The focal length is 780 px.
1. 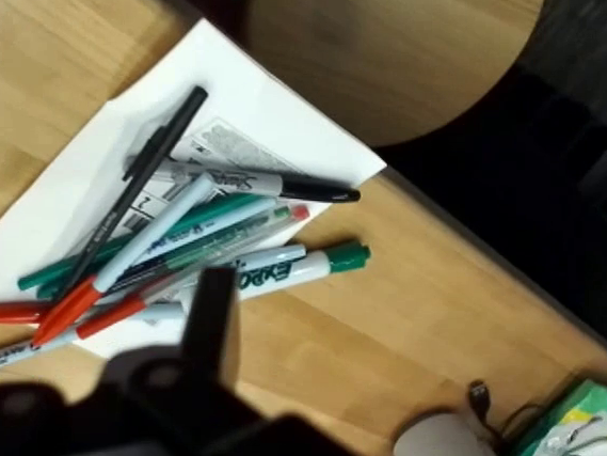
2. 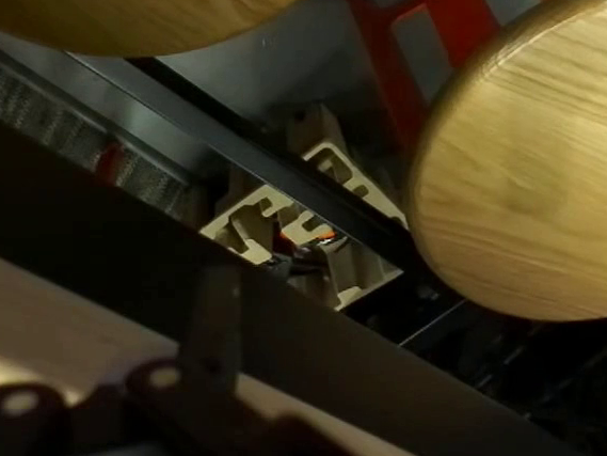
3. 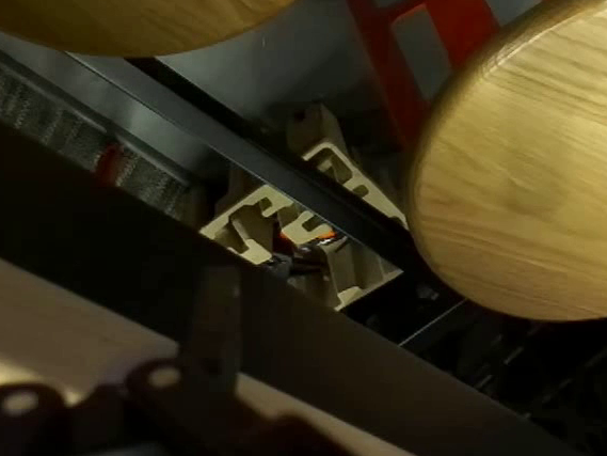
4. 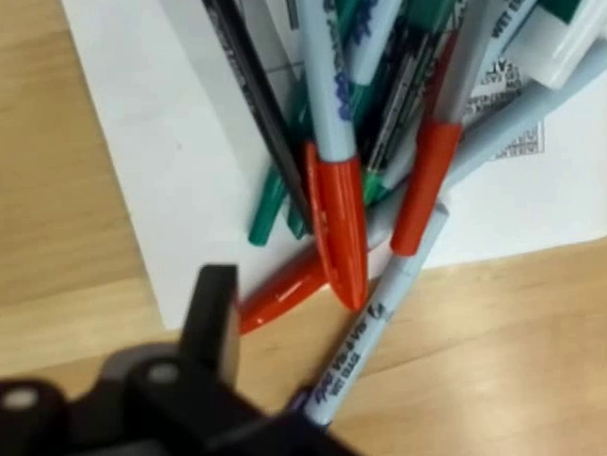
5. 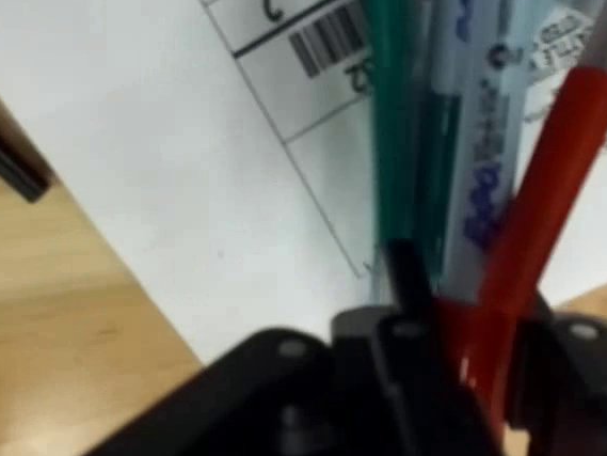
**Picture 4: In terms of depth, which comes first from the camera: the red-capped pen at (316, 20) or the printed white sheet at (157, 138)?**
The red-capped pen sits closer.

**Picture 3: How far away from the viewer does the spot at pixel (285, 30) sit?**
Estimated at 45.5 inches.

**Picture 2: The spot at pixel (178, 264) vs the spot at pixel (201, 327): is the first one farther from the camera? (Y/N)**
Y

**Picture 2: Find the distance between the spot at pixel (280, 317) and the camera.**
The spot at pixel (280, 317) sits about 12.3 inches away.

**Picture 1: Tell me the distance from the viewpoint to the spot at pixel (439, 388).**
It's 25.4 inches away.

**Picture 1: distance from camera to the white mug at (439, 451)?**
The camera is 25.7 inches from the white mug at (439, 451).

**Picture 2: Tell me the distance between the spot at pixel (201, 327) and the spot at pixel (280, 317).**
I'd say 7.3 inches.

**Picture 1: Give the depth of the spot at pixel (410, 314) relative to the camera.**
Looks like 22.3 inches.

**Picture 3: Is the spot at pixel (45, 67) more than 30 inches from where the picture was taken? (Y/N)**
Y

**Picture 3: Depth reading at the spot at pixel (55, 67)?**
Looks like 47.5 inches.

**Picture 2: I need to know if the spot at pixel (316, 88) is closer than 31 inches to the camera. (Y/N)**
N

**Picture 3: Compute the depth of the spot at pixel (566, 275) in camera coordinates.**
The depth is 25.5 inches.

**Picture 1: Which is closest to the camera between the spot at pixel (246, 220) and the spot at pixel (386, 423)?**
The spot at pixel (246, 220), I think.

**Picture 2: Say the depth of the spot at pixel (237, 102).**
Approximately 48.8 inches.

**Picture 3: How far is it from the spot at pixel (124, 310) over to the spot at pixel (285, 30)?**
Roughly 37.8 inches.

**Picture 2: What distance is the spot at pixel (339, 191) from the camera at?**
40.6 inches from the camera.

